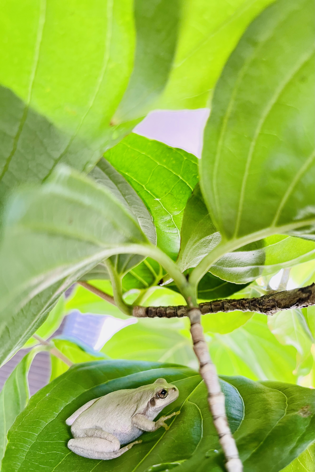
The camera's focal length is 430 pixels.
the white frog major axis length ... 3.6 cm
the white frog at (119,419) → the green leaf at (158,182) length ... 7.2 cm
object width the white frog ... 1.6 cm
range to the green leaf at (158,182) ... 13.2 cm
